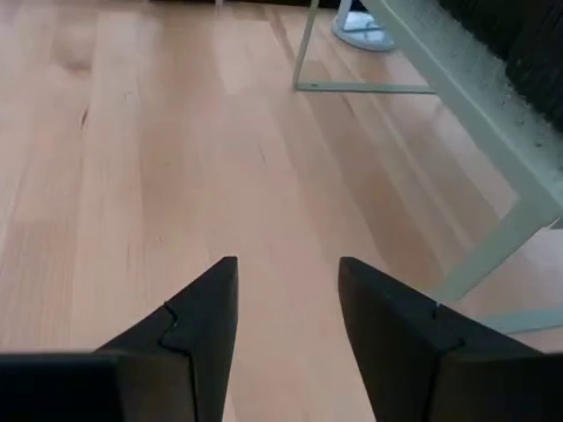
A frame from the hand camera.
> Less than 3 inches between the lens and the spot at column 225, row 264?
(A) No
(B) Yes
A
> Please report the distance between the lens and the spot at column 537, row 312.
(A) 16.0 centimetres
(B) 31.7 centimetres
B
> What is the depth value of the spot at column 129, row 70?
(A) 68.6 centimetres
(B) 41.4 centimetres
B
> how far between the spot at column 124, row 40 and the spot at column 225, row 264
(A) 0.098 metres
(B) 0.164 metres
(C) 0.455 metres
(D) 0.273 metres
C
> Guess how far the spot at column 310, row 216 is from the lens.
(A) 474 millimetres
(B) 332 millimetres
B
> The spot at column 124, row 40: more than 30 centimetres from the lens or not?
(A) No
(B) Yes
B
